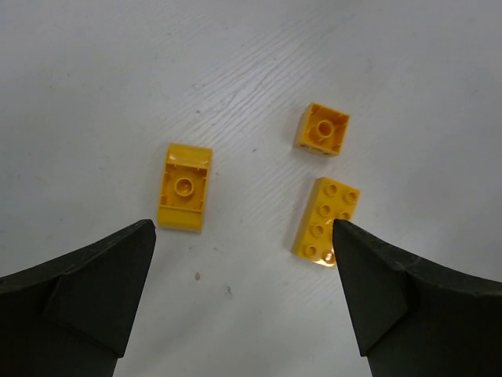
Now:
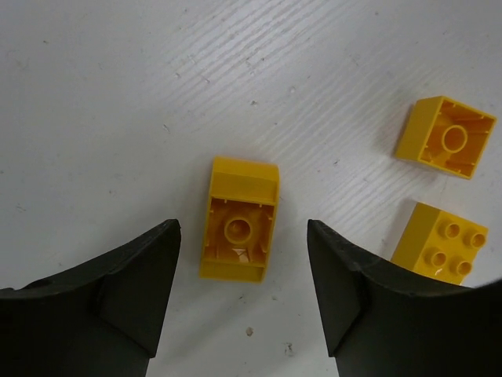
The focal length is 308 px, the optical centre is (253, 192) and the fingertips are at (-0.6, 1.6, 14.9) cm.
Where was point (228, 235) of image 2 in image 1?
[177, 189]
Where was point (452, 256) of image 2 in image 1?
[335, 208]
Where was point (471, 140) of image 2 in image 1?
[335, 129]
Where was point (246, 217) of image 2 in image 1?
[189, 178]
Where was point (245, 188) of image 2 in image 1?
[188, 158]
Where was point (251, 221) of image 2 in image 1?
[192, 180]
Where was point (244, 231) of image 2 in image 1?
[188, 187]
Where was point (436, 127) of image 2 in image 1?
[311, 121]
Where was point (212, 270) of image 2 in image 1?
[165, 214]
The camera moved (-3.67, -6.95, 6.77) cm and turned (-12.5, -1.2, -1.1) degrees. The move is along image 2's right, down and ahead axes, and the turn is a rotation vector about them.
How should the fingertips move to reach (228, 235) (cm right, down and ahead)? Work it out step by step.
In image 1: (177, 189)
Lens distortion: small
Without the rotation = (177, 189) rotated by (12.5, 1.2, 1.1) degrees = (183, 119)
Disparity in y = 119 − 235 = -116 px
Pixels from centre = 119 − 192 = -73 px
Depth = (focal length × move down − pixels from centre × move ahead) / disparity = (308 × (-6.95) − (-73) × 6.77) / (-116) = (-2140.6 − (-494.21)) / (-116) = -1646.39 / (-116) = 14.2 cm
Right of the camera = (x − centre x) × depth / focal length = (228 − 253) × 14.2 / 308 = -1.2 cm
Down from the camera = (y − centre y) × depth / focal length = (235 − 192) × 14.2 / 308 = 2.0 cm
Offset = (right, down, depth) − fingertips = (-1.2, 2.0, 14.2) − (-0.6, 1.6, 14.9) = (-0.6, 0.4, -0.7) cm
Between the fingers? yes
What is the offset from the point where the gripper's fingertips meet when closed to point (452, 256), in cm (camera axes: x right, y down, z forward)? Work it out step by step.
In image 1: (335, 208)
Lens distortion: small
Without the rotation = (335, 208) rotated by (12.5, 1.2, 1.1) degrees = (343, 142)
Disparity in y = 142 − 256 = -114 px
Pixels from centre = 142 − 192 = -50 px
Depth = (focal length × move down − pixels from centre × move ahead) / disparity = (308 × (-6.95) − (-50) × 6.77) / (-114) = (-2140.6 − (-338.5)) / (-114) = -1802.1 / (-114) = 15.8 cm
Right of the camera ≈ 10.4 cm
Down from the camera ≈ 3.3 cm
Offset = (right, down, depth) − fingertips = (10.4, 3.3, 15.8) − (-0.6, 1.6, 14.9) = (11.0, 1.7, 0.9) cm
Between the fingers? no
